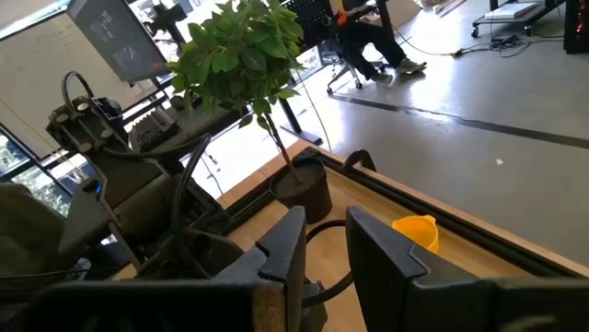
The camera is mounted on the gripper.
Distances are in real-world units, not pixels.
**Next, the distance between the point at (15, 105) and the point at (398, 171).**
~3035 mm

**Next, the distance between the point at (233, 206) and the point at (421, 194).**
~461 mm

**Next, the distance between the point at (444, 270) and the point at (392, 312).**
~15 mm

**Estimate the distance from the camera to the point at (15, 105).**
The point at (15, 105) sits about 2387 mm away.

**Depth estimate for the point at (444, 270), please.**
62 mm, roughly.

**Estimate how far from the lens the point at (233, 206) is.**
783 mm or so.

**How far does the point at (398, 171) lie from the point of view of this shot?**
Roughly 2018 mm.

